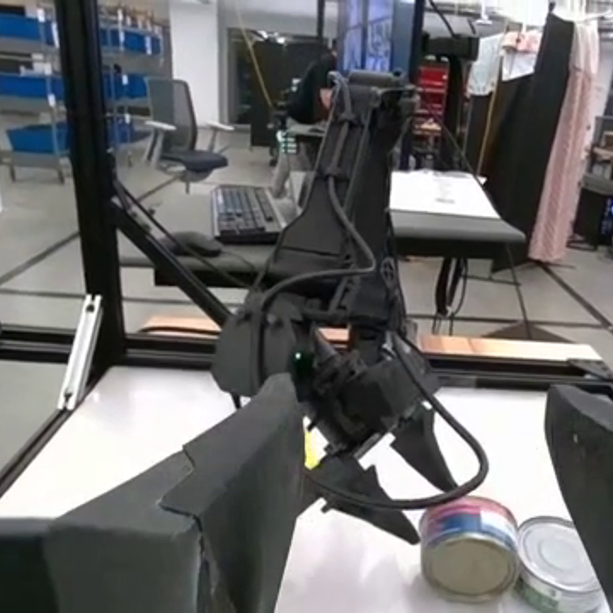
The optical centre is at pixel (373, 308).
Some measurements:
### quick one: x, y, z of the silver lid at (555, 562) from the camera in centimeters? axes x right, y down, z forward.
15.3, 22.0, 47.6

